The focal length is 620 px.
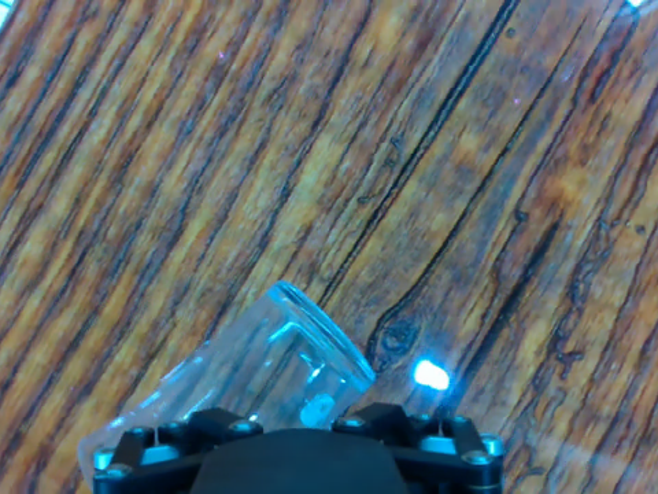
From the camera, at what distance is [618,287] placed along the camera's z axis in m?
0.38

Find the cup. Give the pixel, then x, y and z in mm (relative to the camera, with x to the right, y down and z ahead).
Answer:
(267, 371), at (-36, 72, 358)

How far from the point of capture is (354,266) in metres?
0.36

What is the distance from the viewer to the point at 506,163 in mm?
375

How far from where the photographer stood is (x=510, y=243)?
1.229ft

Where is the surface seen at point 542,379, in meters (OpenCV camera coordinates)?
(0.127, 0.079, 0.376)

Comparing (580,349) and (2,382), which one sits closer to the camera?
(2,382)

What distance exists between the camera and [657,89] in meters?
0.38

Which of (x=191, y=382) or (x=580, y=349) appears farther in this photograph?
(x=580, y=349)

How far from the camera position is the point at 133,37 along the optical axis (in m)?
0.35

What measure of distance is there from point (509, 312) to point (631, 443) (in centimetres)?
10.9

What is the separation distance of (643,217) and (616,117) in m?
0.06

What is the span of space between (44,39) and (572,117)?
31.1 centimetres

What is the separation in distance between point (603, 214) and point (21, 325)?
347 millimetres

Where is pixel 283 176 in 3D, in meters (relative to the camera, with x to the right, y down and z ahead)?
(-0.027, -0.041, 0.361)

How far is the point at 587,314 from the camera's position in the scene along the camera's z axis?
37.9 cm

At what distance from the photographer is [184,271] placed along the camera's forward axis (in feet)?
1.17
